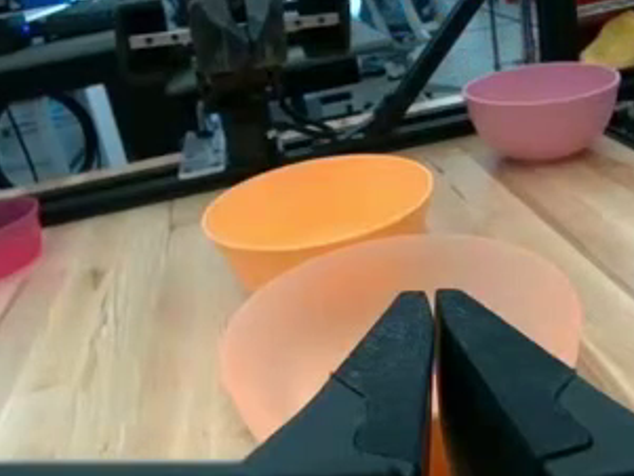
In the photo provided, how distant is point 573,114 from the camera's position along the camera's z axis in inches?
23.48

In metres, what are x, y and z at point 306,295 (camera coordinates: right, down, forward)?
(-0.005, 0.033, 0.395)

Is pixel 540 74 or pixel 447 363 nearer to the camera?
pixel 447 363

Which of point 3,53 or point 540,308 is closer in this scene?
point 540,308

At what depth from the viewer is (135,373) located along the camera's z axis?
45.6 centimetres

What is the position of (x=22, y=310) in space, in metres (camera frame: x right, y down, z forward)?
(-0.236, 0.058, 0.573)

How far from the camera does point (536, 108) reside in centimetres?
59.4

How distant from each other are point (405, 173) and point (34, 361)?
29.9cm

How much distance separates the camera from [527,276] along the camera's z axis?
0.350 m

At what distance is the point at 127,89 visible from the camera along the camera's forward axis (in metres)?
1.030

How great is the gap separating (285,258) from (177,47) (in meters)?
0.239

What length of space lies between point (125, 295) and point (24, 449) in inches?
6.86

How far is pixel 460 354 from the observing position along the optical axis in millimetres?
83

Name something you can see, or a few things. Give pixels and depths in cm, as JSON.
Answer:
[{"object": "pink bowl", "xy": [304, 342], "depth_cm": 39.2}]

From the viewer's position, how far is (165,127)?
1.051 m

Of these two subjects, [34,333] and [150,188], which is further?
[150,188]

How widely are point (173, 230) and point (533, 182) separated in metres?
0.343

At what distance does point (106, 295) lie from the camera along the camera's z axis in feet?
1.872
